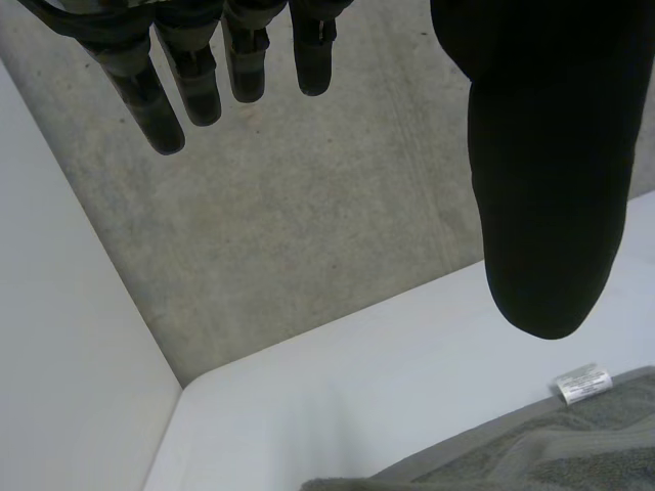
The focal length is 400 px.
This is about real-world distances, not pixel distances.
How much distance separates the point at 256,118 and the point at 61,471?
1.796 feet

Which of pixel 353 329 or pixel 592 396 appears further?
pixel 353 329

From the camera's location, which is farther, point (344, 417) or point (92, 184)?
point (92, 184)

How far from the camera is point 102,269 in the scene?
2.166 ft

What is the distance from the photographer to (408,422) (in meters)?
0.454

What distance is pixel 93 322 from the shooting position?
0.583m

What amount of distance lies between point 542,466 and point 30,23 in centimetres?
86.3

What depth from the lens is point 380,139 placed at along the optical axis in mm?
709

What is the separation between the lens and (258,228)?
0.721m

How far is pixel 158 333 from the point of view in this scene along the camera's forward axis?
74.5 centimetres

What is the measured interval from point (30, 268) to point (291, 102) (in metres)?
0.451

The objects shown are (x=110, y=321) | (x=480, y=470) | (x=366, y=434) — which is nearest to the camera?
(x=480, y=470)

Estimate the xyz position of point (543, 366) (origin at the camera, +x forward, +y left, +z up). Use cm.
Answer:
(46.3, -25.0, -13.7)

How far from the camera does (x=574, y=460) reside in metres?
0.320

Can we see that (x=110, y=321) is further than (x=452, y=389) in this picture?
Yes

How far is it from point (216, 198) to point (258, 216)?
0.256ft

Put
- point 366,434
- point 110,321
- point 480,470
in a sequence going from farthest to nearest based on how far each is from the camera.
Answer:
1. point 110,321
2. point 366,434
3. point 480,470

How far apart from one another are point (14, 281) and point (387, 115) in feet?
1.949

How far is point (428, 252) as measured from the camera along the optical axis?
77.1 cm

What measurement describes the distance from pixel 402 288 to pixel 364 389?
280 millimetres

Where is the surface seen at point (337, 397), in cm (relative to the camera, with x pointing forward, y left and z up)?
(54.7, -1.2, -20.3)

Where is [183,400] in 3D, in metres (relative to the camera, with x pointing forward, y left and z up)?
(0.702, 0.254, -0.267)

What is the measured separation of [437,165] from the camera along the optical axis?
2.403 ft
